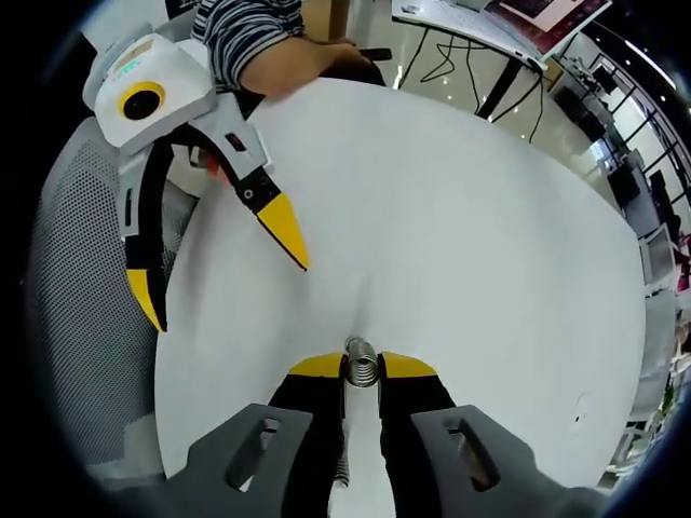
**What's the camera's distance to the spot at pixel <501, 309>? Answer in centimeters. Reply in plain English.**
The distance between the lens and the spot at pixel <501, 309> is 19.7 cm.

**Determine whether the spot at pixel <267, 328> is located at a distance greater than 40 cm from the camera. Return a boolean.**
false

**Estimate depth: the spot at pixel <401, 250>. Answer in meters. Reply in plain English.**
The range from the camera to the spot at pixel <401, 250> is 0.207 m.

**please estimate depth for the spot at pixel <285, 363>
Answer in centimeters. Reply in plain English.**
Along the camera's viewing axis, the spot at pixel <285, 363> is 16.7 cm out.

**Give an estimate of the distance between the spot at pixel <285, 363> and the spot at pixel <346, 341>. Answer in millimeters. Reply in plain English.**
A string stretched from the spot at pixel <285, 363> to the spot at pixel <346, 341> would measure 54 mm.

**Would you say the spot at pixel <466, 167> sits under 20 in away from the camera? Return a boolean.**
true

